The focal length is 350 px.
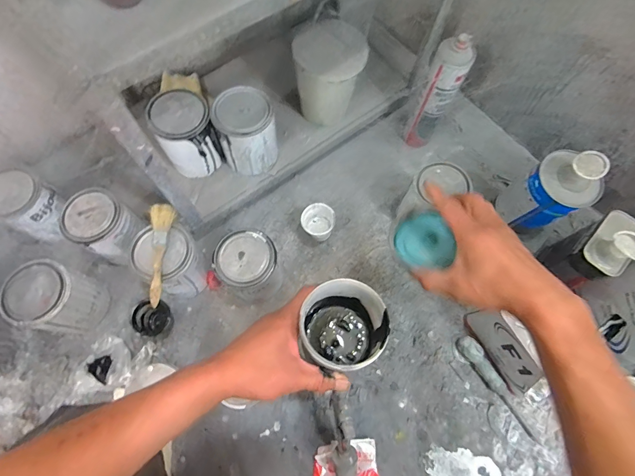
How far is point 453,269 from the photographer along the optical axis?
378 millimetres

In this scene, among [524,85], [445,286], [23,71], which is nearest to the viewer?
[445,286]

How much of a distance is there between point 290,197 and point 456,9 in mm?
517

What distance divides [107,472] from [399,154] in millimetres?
764

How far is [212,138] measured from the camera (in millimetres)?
629

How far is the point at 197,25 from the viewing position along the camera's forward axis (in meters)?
0.350

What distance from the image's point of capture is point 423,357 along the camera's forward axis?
2.165ft

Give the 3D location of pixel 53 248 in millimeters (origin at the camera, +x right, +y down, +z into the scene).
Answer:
(-554, 23, 711)

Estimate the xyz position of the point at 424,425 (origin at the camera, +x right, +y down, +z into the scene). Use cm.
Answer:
(19.2, 33.6, 62.0)

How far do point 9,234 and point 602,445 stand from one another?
3.234 ft

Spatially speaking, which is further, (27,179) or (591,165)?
(27,179)

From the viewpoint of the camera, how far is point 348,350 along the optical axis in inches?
16.70

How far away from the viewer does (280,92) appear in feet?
2.615

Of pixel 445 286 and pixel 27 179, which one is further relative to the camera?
pixel 27 179

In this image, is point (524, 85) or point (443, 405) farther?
point (524, 85)

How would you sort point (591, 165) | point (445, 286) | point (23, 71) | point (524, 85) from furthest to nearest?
point (524, 85), point (23, 71), point (591, 165), point (445, 286)

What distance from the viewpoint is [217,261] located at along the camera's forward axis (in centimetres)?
57.1

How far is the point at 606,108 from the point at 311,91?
1.688 ft

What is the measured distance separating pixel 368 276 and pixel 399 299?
0.077 meters

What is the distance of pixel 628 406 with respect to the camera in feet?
0.916

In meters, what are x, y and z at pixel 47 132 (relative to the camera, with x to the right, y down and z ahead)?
(-0.568, -0.221, 0.717)

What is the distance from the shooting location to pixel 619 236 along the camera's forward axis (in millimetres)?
525

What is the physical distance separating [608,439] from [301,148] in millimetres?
635
